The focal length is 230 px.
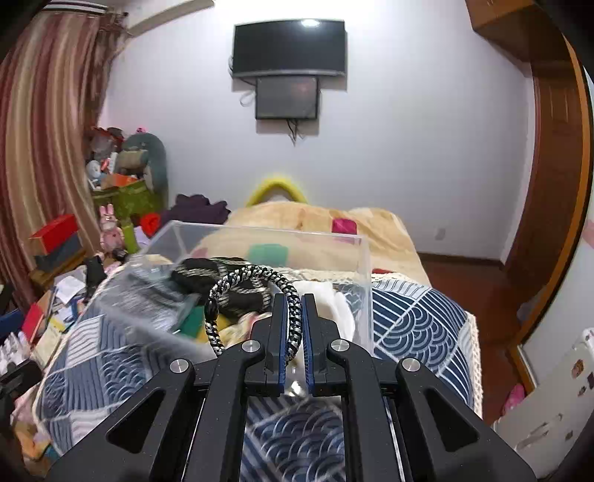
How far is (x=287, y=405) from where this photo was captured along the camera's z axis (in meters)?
0.166

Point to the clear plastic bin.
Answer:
(366,293)

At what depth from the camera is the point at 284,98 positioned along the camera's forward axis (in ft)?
3.961

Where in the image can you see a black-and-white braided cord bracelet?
(238,293)

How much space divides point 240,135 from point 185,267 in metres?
1.456

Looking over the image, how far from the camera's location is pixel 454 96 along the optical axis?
1033 mm

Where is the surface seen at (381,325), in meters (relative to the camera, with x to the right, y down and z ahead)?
(0.097, 0.084, 0.221)

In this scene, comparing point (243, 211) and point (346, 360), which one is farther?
point (243, 211)

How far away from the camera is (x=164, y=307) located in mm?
189

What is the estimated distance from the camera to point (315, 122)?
4.344ft

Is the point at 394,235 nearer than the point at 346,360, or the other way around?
the point at 346,360

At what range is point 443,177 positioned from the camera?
4.398ft

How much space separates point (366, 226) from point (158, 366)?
71.9 cm

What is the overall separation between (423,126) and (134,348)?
1739mm

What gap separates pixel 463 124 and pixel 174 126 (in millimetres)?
2144

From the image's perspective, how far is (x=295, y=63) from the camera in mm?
1088

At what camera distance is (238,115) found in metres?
1.354

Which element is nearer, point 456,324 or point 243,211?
point 456,324

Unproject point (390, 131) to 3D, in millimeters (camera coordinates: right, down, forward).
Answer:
(659, -753, 1270)
